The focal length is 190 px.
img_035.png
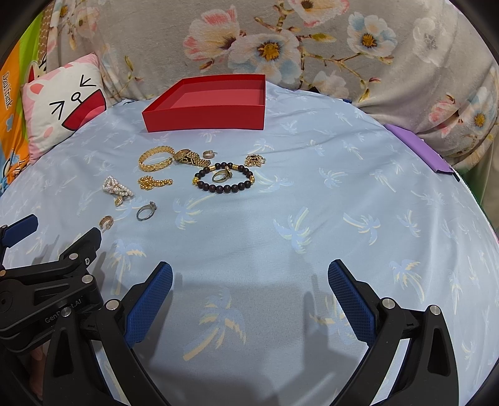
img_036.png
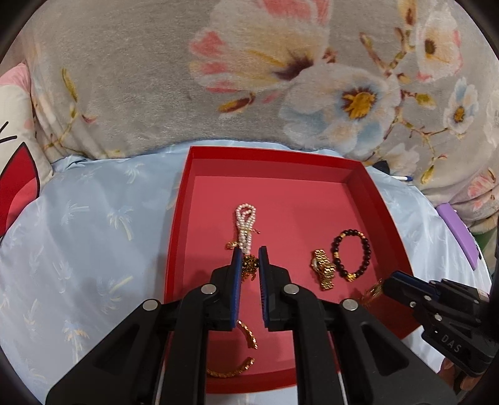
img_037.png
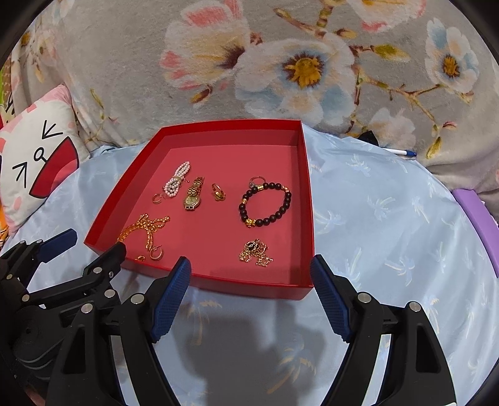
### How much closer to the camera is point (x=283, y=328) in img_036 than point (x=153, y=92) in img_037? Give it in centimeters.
25.5 centimetres

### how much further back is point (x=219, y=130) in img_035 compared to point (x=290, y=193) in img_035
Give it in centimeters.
11.7 centimetres

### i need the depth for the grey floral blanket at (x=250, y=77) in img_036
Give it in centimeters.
22.3 centimetres

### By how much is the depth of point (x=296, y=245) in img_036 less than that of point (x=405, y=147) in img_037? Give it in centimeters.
10.2 centimetres

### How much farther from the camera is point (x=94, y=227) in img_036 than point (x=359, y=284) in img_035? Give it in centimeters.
10.0 centimetres

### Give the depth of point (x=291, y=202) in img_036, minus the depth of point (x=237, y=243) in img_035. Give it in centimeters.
8.3 centimetres

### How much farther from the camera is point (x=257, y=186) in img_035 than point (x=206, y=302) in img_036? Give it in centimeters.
15.3 centimetres

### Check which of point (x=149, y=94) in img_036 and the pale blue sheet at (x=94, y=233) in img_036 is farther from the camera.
point (x=149, y=94) in img_036

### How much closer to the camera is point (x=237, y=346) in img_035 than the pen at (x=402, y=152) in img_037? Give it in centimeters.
21.1 centimetres

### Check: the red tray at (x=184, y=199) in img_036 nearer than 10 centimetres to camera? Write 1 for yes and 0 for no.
0

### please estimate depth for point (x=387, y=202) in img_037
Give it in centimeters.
22.2 centimetres

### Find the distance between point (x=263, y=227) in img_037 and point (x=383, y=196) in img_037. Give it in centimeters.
17.9 centimetres

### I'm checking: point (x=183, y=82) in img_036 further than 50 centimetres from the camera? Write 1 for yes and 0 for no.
0

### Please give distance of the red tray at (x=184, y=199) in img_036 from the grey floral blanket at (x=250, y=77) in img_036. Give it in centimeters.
18.3 centimetres

